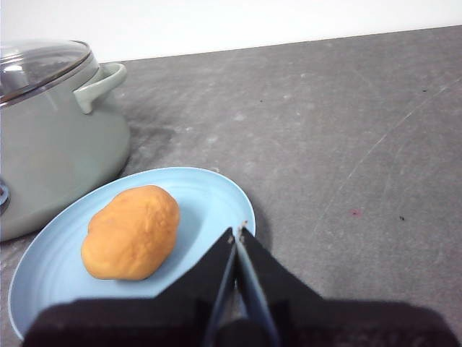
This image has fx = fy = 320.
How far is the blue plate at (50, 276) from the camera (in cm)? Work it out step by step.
Actual size ≈ 20.0 cm
Edges: (13, 276), (249, 202)
Size in the image = √((249 - 13)² + (276 - 202)²) = 247 px
Distance from the camera = focal length × actual size / size in the image = 320 × 20.0 / 247 = 25.9 cm
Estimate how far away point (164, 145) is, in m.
0.45
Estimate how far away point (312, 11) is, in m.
0.67
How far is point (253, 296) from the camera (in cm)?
8.9
